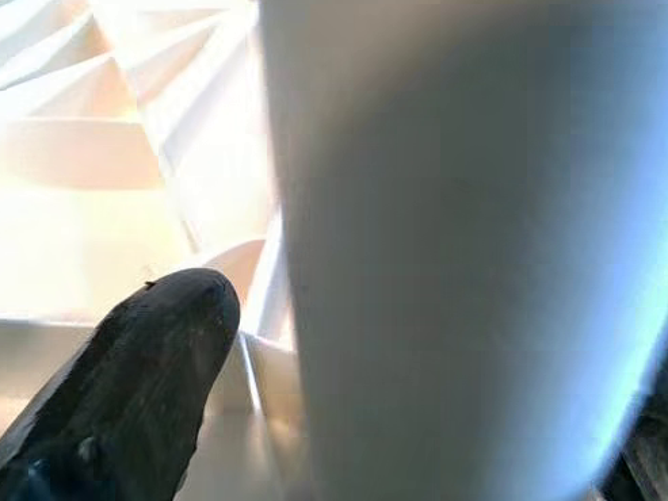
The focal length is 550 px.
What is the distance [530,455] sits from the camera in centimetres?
6.5

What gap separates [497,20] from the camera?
0.06 meters

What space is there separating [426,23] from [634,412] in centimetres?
5.7

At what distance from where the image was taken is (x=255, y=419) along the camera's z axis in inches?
4.57

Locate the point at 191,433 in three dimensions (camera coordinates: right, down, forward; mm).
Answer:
(-21, 28, 84)

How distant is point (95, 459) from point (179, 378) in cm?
1.7

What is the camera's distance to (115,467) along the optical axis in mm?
64

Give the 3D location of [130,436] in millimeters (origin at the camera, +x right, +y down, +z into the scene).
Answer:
(-24, 22, 65)

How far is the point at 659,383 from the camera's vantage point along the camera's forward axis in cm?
6.8

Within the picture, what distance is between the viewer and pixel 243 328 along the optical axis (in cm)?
11.4

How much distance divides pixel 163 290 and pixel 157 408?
21 millimetres

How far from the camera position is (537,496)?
0.220ft

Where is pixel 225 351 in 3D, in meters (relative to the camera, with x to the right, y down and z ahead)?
(-0.018, 0.017, 0.094)

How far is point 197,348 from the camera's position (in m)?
0.08

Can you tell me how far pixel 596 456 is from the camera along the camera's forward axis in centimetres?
7.0

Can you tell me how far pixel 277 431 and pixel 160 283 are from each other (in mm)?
43

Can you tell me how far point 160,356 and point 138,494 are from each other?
0.66 inches

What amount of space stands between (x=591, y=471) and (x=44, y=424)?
0.07 meters
